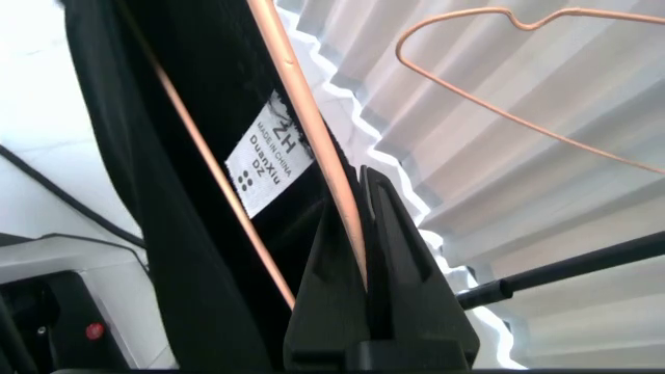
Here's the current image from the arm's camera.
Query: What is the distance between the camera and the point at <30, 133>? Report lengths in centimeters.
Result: 95.6 cm
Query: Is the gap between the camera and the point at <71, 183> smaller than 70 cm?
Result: No
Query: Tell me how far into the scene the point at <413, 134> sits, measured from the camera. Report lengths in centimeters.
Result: 143.5 cm
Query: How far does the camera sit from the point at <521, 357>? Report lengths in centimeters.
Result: 131.6 cm
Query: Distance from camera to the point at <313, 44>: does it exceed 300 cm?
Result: No
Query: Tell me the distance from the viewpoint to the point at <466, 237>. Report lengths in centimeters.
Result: 132.4 cm
